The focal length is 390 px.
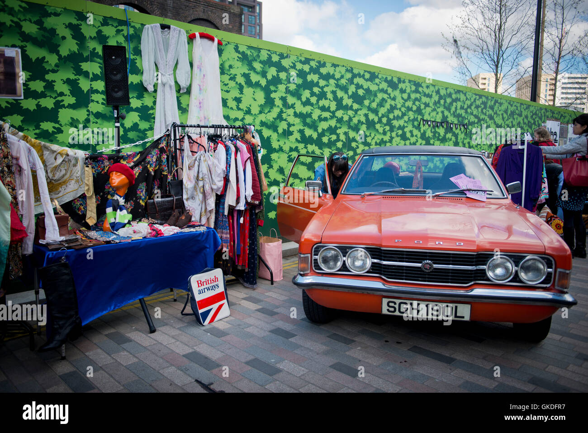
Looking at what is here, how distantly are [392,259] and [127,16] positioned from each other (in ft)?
17.2

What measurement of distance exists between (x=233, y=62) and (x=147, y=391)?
18.9 ft

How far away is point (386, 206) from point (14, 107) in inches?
185

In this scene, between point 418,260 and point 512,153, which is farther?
point 512,153

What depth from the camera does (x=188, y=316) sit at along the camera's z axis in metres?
4.47

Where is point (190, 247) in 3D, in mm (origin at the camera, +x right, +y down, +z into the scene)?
(-1183, 356, 4500)

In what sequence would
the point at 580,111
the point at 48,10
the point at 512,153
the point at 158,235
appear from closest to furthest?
the point at 158,235 → the point at 48,10 → the point at 512,153 → the point at 580,111

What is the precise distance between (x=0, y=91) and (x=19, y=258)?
2.41 m

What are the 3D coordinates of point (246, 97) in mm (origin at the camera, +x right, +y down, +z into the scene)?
(-883, -2208, 7301)

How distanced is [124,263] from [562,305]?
3857 millimetres

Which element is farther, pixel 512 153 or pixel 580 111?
pixel 580 111

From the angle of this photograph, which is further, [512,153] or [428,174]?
[512,153]

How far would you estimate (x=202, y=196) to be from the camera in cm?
518

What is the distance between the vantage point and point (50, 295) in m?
3.30

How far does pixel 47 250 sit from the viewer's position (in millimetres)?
3547

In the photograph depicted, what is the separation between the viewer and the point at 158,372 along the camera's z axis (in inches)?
125

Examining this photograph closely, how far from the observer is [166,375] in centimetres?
313

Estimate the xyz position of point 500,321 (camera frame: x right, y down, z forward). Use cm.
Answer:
(168, 85, 321)

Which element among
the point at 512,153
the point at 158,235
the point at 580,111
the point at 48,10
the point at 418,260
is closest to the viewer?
the point at 418,260

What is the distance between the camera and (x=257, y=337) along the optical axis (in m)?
3.87

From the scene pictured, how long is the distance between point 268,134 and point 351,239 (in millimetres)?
4806

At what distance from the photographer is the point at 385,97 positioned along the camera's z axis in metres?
10.3

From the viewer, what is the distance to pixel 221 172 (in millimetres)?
5090
